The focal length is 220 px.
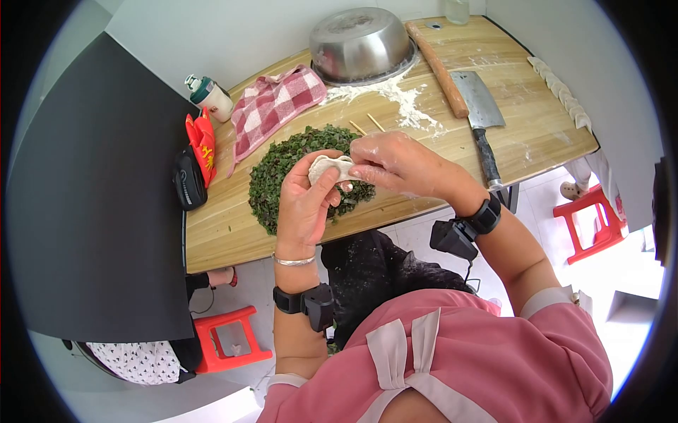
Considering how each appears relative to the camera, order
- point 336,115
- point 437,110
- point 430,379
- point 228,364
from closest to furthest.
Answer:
point 430,379, point 437,110, point 336,115, point 228,364

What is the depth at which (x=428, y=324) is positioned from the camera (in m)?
0.226

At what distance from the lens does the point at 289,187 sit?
10.58 inches

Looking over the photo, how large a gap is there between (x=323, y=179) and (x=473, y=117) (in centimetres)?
31.7

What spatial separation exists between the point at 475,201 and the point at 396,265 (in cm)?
31.2

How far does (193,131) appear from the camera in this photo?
42.5 centimetres

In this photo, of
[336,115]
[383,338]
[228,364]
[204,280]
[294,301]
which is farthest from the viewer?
[204,280]

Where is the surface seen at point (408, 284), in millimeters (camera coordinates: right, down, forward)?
(160, 166, 456)

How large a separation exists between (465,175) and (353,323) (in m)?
0.372

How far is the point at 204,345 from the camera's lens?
0.708m

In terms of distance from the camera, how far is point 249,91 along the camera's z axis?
0.539 m

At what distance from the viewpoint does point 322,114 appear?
17.51 inches

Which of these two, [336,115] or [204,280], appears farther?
[204,280]

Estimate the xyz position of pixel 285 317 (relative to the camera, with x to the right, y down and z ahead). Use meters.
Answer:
(-0.076, 0.155, 0.286)

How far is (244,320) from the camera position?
3.295ft

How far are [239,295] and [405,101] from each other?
54.92 inches

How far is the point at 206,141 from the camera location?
1.389 feet

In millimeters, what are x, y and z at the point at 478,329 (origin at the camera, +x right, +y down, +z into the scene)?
(160, 134, 182)

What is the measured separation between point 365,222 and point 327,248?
0.201m

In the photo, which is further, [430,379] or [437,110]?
[437,110]

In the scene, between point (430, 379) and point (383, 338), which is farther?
point (383, 338)

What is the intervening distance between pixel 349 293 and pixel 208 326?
79.5cm

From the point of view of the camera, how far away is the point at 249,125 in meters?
0.475
